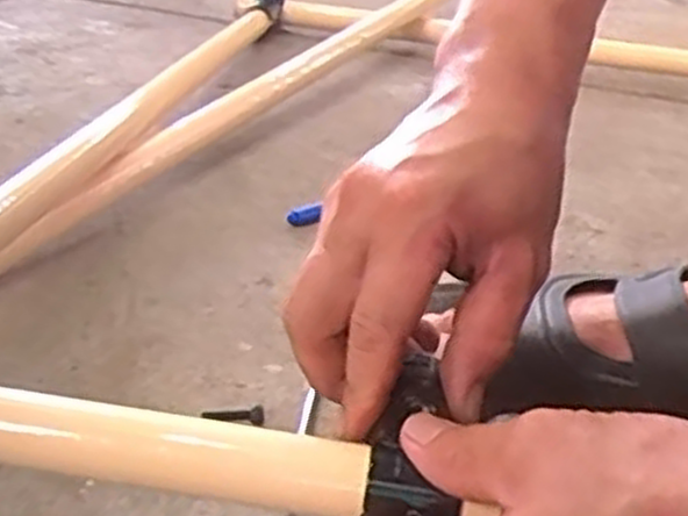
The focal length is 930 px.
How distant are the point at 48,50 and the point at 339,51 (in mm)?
307

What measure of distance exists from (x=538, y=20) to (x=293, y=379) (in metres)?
0.222

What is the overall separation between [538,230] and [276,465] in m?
0.129

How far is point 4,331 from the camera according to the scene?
0.507 m

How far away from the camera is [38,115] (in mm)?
804

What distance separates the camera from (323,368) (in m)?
0.357

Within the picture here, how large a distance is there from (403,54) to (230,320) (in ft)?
2.006

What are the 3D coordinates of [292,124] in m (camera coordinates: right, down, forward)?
(-0.047, -0.118, 0.837)

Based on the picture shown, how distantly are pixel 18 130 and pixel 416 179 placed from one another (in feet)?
1.756

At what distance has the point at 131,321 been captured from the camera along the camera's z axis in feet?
1.724

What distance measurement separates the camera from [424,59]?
1062 mm

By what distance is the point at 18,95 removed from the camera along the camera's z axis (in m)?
0.839

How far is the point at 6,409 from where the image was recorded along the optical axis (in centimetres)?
33.7

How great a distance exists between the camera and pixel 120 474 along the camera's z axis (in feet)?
1.080

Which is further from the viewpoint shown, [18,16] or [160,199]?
[18,16]

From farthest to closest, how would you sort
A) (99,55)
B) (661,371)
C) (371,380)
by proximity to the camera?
(99,55), (661,371), (371,380)

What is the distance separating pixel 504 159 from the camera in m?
0.343

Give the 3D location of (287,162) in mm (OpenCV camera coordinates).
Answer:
(-47, -78, 767)

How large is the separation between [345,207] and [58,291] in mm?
270

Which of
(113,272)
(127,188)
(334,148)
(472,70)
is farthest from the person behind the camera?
(334,148)

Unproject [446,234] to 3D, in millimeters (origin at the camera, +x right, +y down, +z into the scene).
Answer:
(35, -8, 330)

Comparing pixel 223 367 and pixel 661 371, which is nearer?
pixel 661 371
